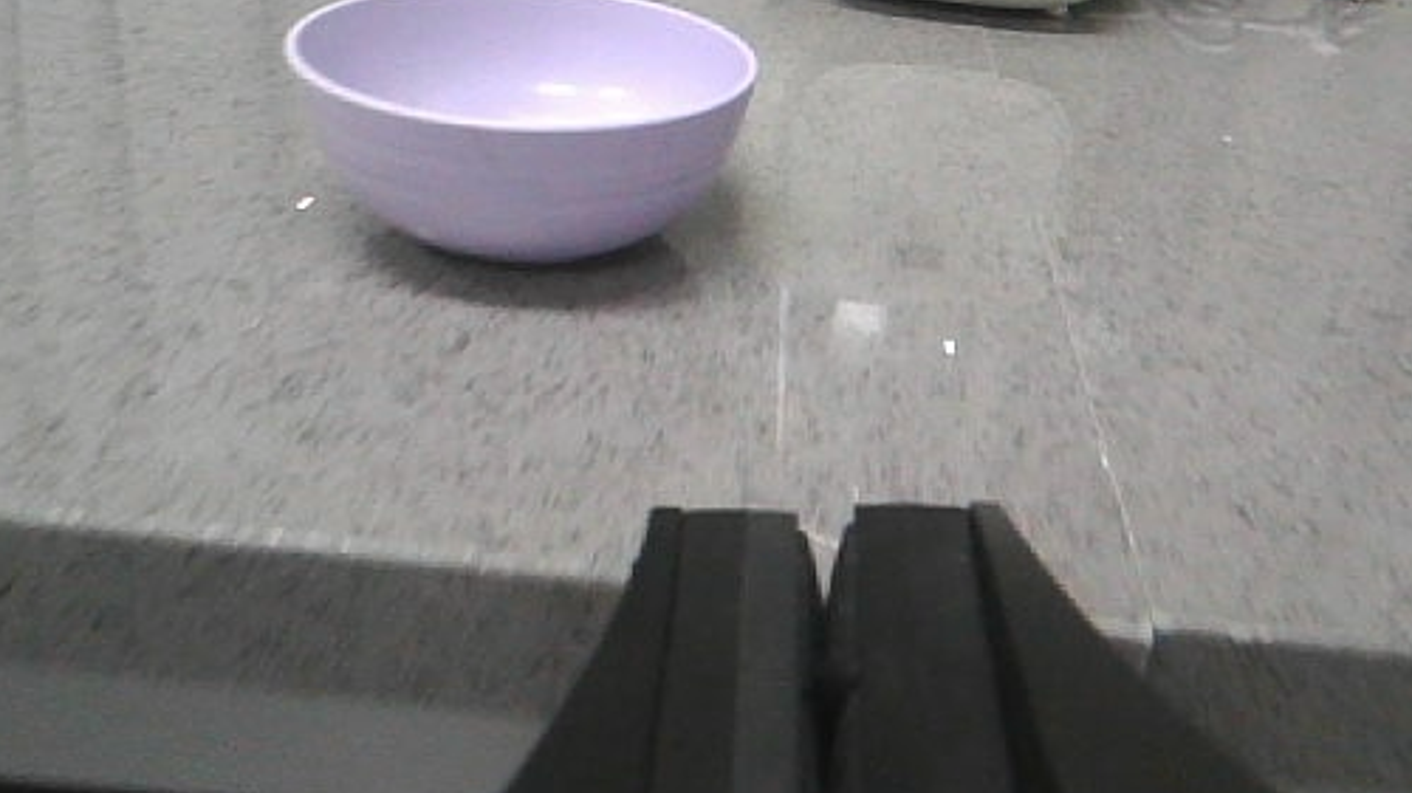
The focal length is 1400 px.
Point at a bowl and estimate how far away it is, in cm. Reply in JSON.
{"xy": [464, 162], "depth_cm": 36.2}
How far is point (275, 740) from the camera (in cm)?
32.0
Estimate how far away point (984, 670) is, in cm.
9.3
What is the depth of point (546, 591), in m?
0.29
